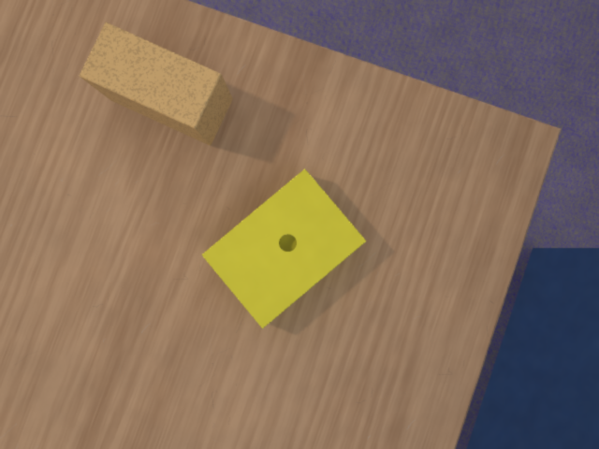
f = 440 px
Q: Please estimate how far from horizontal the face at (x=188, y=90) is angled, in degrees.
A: around 0 deg
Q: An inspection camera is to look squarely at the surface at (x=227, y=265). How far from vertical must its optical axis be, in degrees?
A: around 0 deg
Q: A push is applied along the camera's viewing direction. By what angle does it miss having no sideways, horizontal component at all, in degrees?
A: around 3 deg
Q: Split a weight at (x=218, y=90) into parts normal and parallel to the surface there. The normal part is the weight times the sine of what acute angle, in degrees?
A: around 1 deg
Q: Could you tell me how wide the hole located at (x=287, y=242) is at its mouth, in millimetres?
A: around 14 millimeters
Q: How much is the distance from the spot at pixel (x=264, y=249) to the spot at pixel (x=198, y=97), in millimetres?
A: around 121 millimeters
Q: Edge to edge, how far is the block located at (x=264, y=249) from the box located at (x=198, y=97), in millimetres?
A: around 69 millimeters
